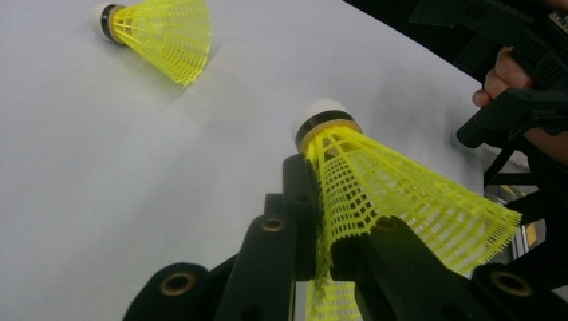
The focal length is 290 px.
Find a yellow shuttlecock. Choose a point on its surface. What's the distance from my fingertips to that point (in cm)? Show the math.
Where the fingertips would meet: pixel (309, 180), depth ≈ 11.4 cm
Yellow shuttlecock: pixel (162, 27), depth ≈ 18.9 cm
Forward = object depth - fingertip depth = 18.9 - 11.4 = 7.5 cm
Right of the fingertips ≈ -9.0 cm
Down from the fingertips ≈ -9.5 cm
Distance = √(forward² + right² + down²) = √(7.5² + (-9.0)² + (-9.5)²) = 15.1 cm
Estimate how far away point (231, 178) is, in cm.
19.3
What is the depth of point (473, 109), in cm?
34.0
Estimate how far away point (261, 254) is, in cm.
6.2
